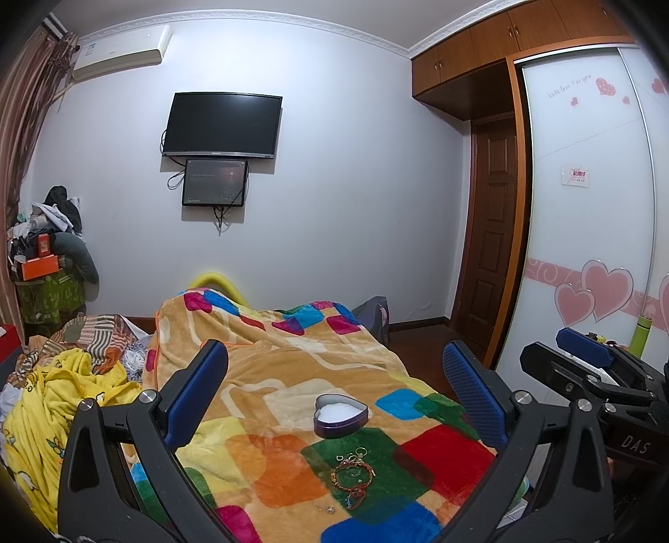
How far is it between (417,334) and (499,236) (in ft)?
3.680

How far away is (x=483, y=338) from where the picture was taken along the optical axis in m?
1.887

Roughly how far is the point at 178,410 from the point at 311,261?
171.3cm

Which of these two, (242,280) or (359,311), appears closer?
(242,280)

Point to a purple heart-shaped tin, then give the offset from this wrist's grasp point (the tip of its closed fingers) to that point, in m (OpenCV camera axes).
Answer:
(341, 416), offset (0.012, 0.231, 0.281)

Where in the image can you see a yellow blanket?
(63, 401)

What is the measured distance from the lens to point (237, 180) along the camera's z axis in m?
1.409

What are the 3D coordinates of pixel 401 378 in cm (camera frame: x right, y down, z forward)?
(16.0, 26.2, 56.4)

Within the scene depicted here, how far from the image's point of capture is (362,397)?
0.492 meters

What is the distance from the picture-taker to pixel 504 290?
112.4 centimetres

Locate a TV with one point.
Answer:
[222,125]

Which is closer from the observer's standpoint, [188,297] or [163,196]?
[188,297]

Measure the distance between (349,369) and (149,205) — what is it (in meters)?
1.541

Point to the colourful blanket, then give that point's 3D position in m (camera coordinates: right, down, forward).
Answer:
(268, 376), at (-0.147, 0.235, 0.518)

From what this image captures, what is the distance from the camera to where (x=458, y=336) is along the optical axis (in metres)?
2.137

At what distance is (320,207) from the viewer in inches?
67.36

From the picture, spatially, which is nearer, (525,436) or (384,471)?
(525,436)

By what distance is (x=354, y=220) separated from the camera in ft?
5.969

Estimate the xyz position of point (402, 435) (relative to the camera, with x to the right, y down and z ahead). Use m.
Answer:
(0.116, 0.284, 0.364)

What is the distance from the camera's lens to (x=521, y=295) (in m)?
1.069

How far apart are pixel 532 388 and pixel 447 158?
6.395 feet
